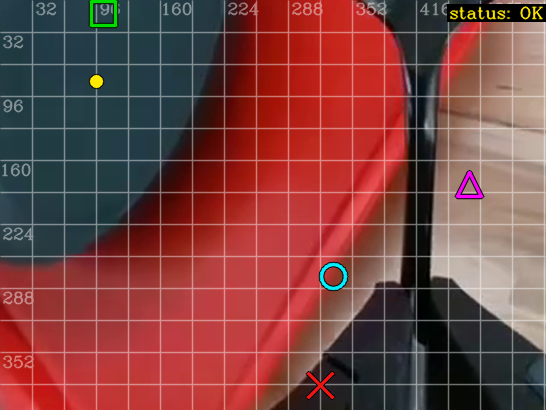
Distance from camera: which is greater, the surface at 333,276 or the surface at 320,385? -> the surface at 333,276
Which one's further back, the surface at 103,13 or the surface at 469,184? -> the surface at 103,13
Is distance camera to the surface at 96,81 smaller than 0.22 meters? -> no
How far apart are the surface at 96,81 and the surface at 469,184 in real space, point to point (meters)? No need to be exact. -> around 0.21 meters
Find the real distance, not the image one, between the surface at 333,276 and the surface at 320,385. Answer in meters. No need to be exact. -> around 0.18 meters
